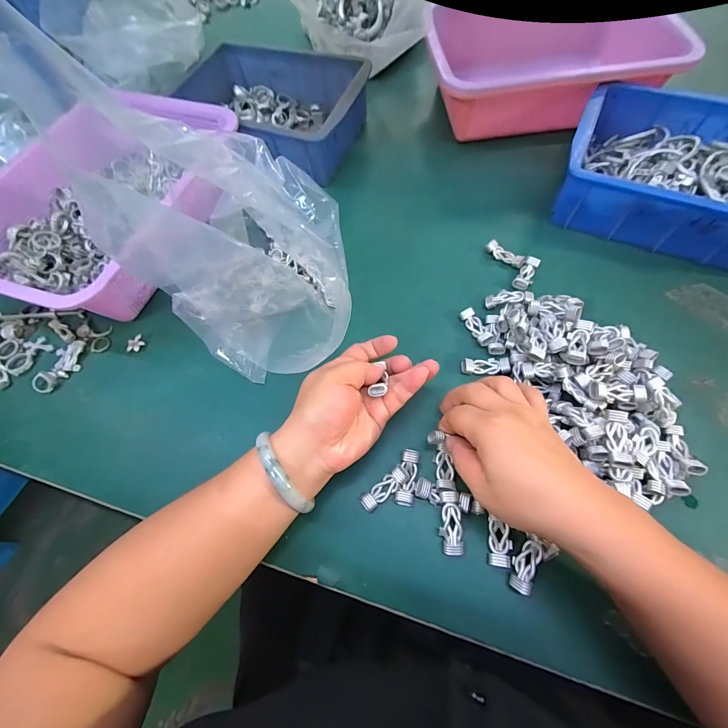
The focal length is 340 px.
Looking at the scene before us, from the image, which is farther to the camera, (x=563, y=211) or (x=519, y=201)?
(x=519, y=201)

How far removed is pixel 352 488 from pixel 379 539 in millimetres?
45

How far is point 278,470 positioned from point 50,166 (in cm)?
48.8

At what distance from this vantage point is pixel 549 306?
33.3 cm

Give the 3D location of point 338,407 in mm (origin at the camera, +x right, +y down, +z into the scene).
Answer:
(-18, 31, 243)

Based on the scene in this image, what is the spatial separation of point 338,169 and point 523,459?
431mm

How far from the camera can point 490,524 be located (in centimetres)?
26.9

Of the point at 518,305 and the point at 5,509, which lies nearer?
the point at 518,305

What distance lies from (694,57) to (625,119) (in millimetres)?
79

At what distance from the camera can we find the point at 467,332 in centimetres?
35.3

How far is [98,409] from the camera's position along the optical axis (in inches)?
13.23

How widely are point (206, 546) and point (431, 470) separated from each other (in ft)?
0.589

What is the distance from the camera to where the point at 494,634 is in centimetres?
24.8

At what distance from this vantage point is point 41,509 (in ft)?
3.186

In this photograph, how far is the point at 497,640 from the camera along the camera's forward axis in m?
0.247

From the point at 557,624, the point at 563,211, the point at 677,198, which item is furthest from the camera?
the point at 563,211

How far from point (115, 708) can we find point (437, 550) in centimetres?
22.0

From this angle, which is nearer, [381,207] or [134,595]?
[134,595]

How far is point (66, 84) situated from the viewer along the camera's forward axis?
1.837 feet

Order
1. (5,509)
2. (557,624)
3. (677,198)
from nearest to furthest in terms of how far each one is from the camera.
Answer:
(557,624)
(677,198)
(5,509)

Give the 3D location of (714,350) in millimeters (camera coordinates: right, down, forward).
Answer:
(333, -13, 327)

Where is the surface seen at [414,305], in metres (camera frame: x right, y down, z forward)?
(0.055, -0.064, 0.373)

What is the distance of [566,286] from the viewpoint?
372 millimetres
